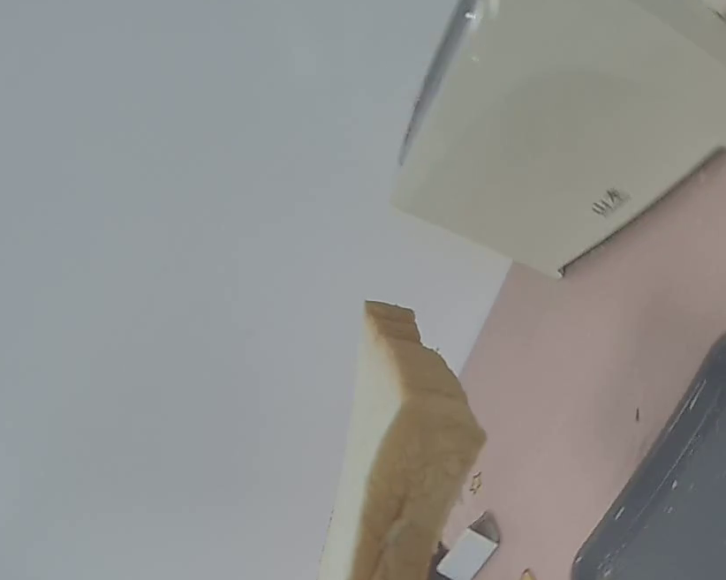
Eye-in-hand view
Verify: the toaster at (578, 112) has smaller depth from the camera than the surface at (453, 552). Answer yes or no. Yes
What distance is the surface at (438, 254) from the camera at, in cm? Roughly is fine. 47 centimetres
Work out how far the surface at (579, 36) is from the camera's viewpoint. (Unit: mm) 194 millimetres
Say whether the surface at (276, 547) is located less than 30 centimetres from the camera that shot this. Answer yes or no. No
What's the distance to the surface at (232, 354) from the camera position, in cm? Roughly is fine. 50 centimetres
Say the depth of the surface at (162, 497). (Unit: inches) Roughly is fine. 22 inches
